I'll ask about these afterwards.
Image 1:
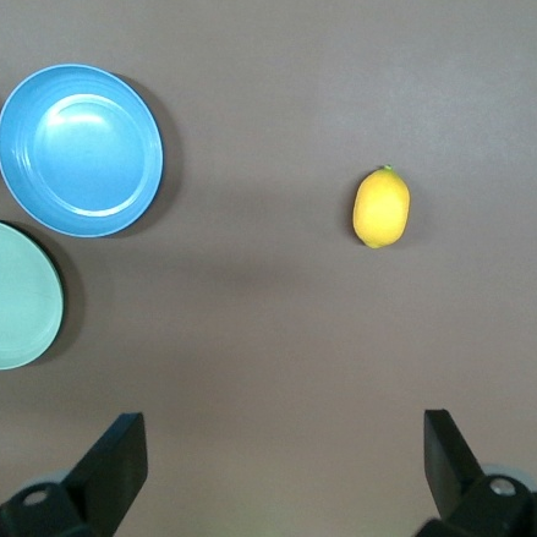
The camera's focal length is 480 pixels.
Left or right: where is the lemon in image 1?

right

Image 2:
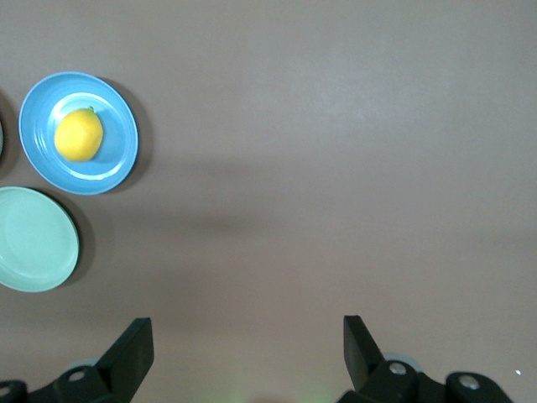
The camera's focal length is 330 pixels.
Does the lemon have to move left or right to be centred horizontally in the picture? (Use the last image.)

right

